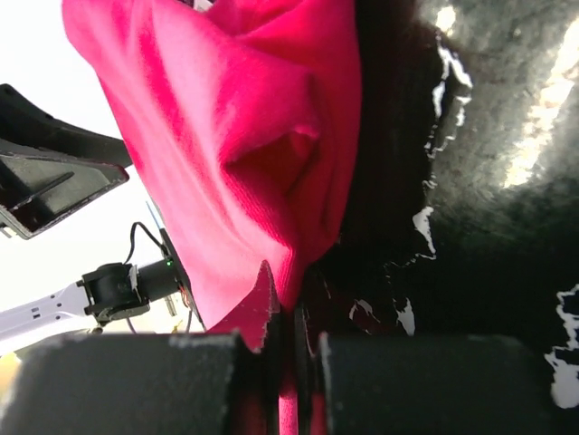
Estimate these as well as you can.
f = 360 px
nearer item, pixel (208, 283) vs pixel (261, 157)	pixel (261, 157)
viewer distance to pixel (423, 169)	8.0 cm
d(pixel (61, 237), pixel (261, 157))	91.1 cm
sensor-to-pixel (34, 28) distance	58.0 cm
